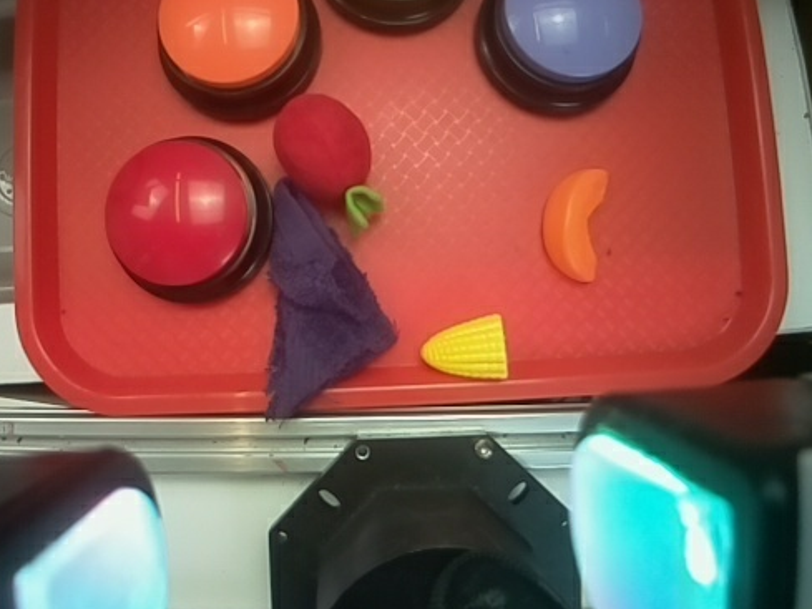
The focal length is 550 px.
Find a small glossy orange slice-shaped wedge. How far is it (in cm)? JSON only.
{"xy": [577, 226], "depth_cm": 28.3}
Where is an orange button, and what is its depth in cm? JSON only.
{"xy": [229, 22], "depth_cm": 26.3}
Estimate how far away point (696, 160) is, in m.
0.301
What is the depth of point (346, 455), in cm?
27.2
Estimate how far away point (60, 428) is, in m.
0.290
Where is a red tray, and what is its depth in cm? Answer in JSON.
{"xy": [699, 213], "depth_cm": 30.0}
